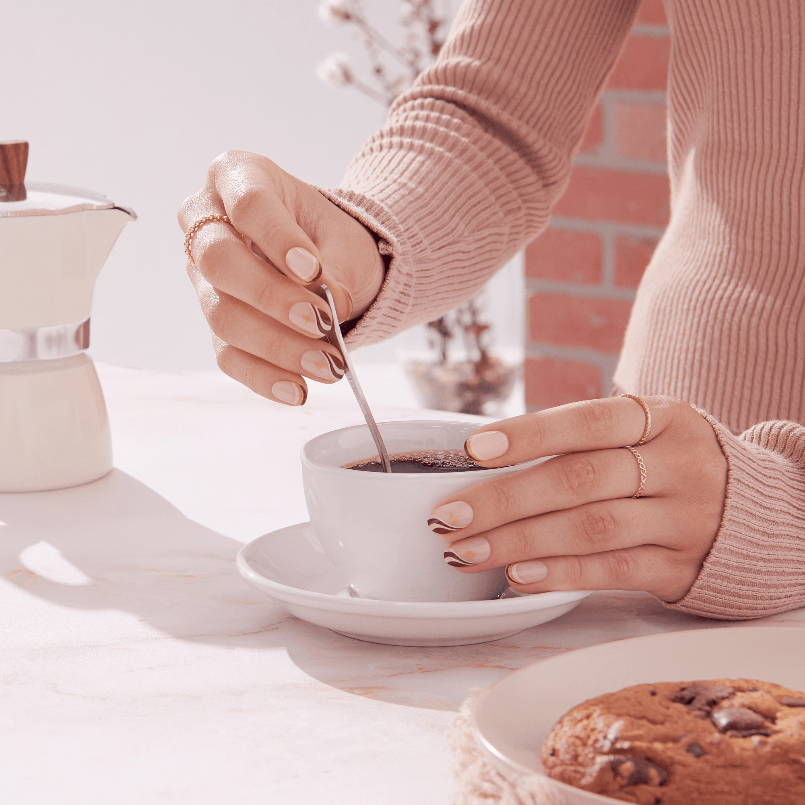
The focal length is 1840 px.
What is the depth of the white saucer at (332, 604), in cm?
74.1
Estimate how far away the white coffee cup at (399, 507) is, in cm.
76.7
